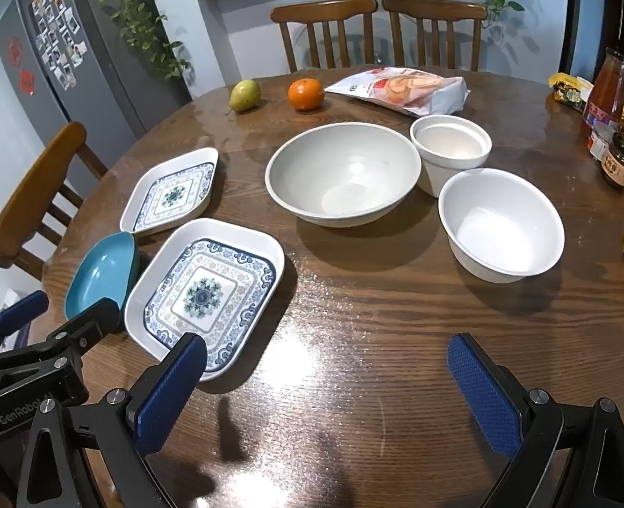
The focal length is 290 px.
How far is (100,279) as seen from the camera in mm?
304

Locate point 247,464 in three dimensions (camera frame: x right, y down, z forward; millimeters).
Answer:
(-49, 154, 167)

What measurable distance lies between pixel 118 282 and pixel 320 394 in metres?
0.270

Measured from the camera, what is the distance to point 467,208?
9.53 inches

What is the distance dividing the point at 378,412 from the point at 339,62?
1.321m

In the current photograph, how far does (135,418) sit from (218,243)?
245 mm

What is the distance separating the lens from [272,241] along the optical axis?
0.257 meters

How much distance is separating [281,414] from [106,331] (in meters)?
0.132

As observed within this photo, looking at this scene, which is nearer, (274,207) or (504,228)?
(504,228)

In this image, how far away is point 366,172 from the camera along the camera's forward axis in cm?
29.5

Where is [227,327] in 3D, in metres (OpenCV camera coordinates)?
(-0.073, 0.063, 0.236)

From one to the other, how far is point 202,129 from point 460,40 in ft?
4.008

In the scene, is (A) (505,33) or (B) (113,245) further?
(A) (505,33)

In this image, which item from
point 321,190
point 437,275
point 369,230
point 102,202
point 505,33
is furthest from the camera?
point 505,33

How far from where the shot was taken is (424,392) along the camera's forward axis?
17.7 cm

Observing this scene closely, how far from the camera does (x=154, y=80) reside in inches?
41.42

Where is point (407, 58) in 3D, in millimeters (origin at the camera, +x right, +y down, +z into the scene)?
(417, -875, 1024)

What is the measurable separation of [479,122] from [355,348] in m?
0.379

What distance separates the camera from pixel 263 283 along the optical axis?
254mm

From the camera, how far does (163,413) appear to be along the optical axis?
7.2cm

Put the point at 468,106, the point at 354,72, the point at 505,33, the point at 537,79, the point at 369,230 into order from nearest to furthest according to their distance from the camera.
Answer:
the point at 369,230
the point at 468,106
the point at 354,72
the point at 505,33
the point at 537,79

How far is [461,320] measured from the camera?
0.660 ft

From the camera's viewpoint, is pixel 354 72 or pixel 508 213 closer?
pixel 508 213
